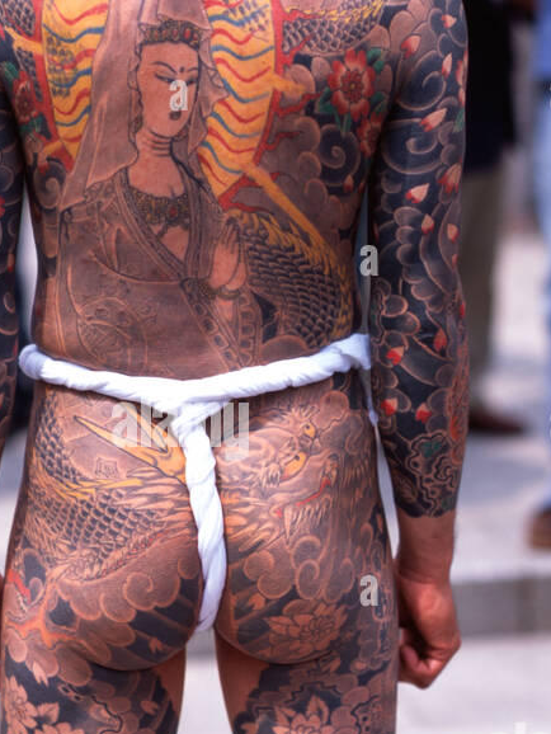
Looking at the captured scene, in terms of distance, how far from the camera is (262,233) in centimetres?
216

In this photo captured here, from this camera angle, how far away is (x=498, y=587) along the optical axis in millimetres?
5067

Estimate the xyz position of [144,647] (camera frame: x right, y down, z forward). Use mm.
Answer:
(-145, 309, 2202)

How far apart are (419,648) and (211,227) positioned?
641 mm

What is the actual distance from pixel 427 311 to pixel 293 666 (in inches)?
16.9

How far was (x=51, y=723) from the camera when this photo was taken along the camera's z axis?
224cm

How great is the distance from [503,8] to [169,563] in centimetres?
416

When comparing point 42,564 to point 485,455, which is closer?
point 42,564

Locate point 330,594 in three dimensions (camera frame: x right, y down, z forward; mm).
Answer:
(62, 253, 2229)

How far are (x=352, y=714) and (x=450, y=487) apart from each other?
0.97 ft

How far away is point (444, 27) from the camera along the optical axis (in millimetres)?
2189

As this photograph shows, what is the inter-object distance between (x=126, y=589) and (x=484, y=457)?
4.07 metres

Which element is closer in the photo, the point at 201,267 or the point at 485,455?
the point at 201,267

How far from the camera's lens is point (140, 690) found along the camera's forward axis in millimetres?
2257

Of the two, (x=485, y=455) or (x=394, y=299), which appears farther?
(x=485, y=455)

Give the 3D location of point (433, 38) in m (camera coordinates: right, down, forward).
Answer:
(0.17, -0.35, 2.18)

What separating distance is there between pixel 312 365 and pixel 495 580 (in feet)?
9.63

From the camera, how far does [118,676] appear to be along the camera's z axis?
7.37 ft

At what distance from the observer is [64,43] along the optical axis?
2111mm

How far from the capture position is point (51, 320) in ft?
7.34

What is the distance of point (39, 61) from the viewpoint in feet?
6.96
